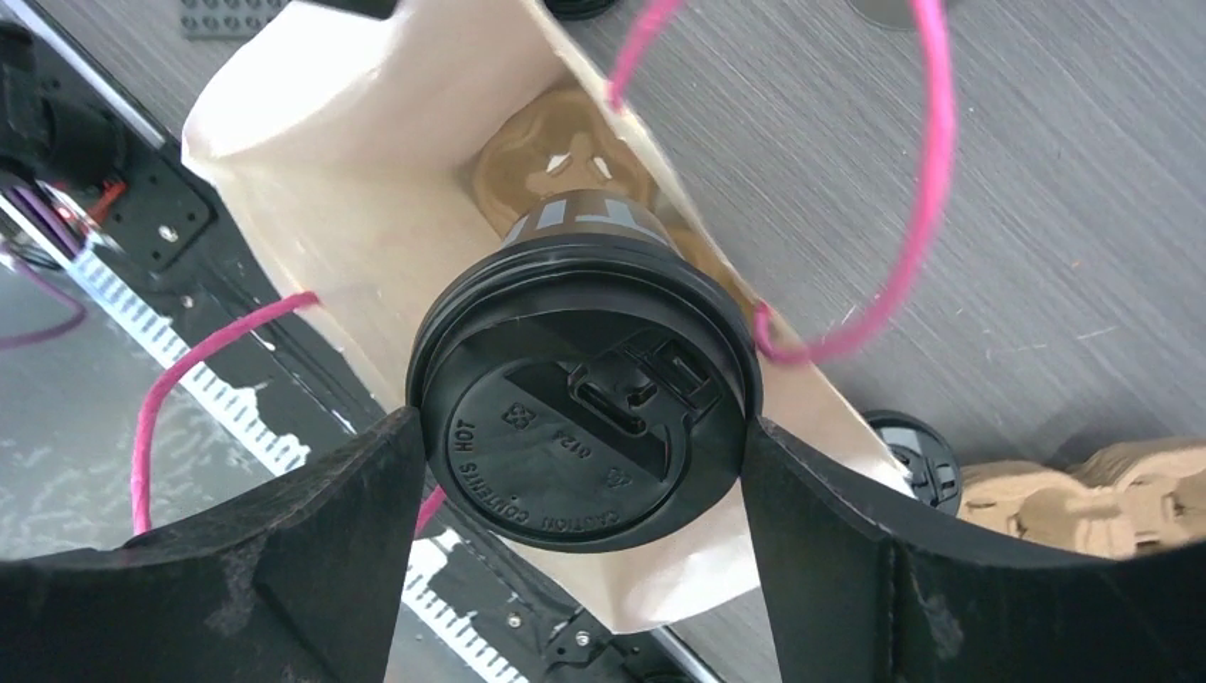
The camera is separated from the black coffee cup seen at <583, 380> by 13.5 centimetres.
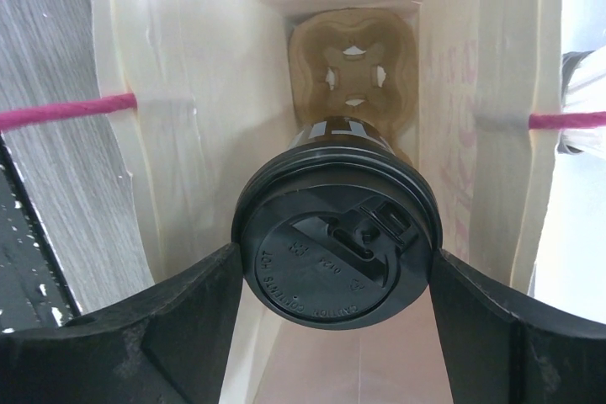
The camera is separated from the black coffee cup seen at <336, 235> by 13.7 centimetres.
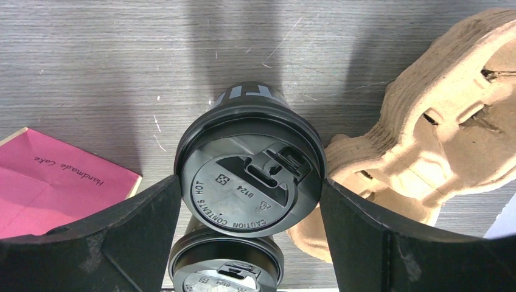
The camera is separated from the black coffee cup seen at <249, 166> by 13.5 centimetres.
